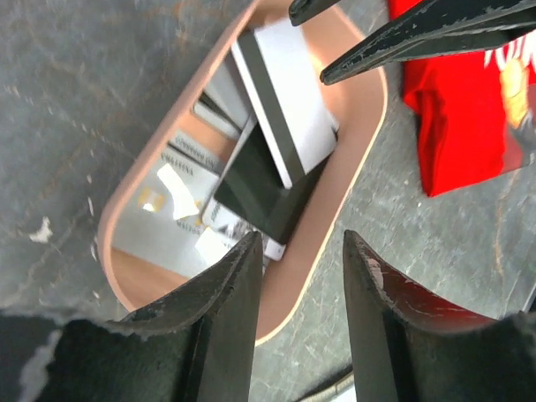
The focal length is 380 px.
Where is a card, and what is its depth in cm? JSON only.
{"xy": [270, 49], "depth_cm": 20.6}
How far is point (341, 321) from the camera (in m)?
0.270
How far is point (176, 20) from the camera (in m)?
0.208
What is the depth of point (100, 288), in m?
0.185
